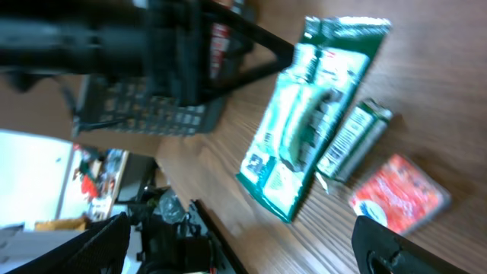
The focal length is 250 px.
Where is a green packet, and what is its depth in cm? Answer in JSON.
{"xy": [316, 84], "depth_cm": 35.2}
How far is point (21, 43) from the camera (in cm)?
15.8
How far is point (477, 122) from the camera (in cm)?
21.4
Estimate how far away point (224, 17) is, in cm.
14.6
